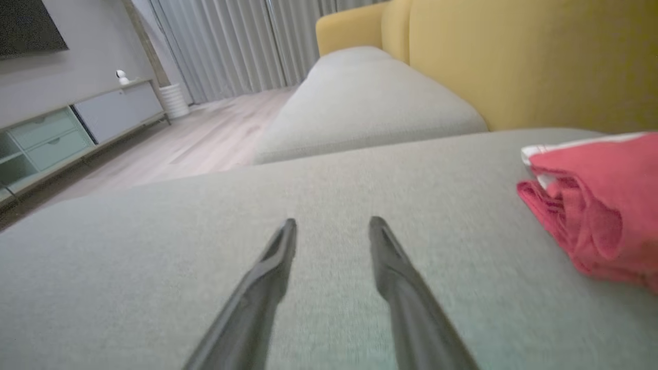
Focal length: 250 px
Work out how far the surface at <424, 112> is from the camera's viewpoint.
Its depth is about 22.1 inches.

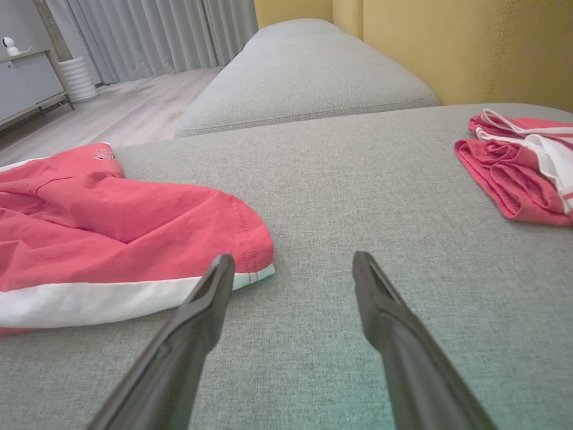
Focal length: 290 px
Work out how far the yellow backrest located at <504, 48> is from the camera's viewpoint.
Its depth is about 18.2 inches.

